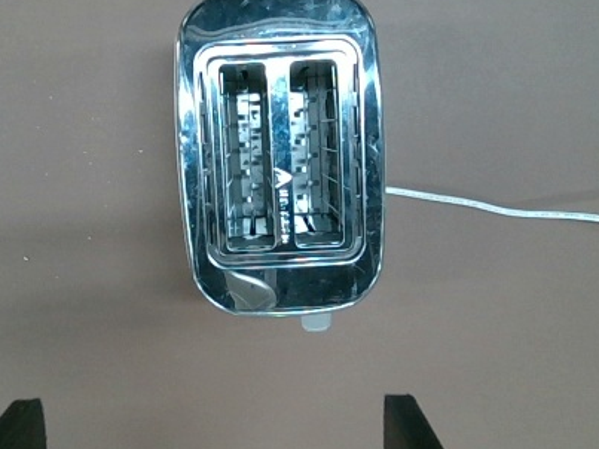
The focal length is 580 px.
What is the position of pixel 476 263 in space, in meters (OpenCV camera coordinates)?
(0.190, 0.042, 0.640)

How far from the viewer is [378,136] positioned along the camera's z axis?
0.436 meters

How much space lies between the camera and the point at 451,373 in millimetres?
658

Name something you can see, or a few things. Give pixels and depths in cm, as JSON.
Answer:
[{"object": "toaster", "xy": [280, 188], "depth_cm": 43.5}]

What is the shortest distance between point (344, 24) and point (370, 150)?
0.095 m

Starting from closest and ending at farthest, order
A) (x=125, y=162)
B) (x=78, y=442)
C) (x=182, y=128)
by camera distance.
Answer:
(x=182, y=128) < (x=125, y=162) < (x=78, y=442)

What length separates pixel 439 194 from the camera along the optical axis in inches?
24.59

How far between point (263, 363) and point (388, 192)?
0.231m

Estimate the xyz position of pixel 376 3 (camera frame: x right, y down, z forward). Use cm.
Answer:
(7.9, -22.7, 58.8)

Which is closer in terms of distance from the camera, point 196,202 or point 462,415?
point 196,202

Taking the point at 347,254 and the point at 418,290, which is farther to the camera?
the point at 418,290

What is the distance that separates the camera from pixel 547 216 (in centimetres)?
63.7

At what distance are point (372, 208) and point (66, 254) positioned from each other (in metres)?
0.347

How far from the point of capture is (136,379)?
24.85 inches

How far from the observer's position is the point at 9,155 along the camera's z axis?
0.580 m

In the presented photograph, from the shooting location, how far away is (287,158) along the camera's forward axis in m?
0.431

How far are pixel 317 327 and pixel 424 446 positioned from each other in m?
0.382

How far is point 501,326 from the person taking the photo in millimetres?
654
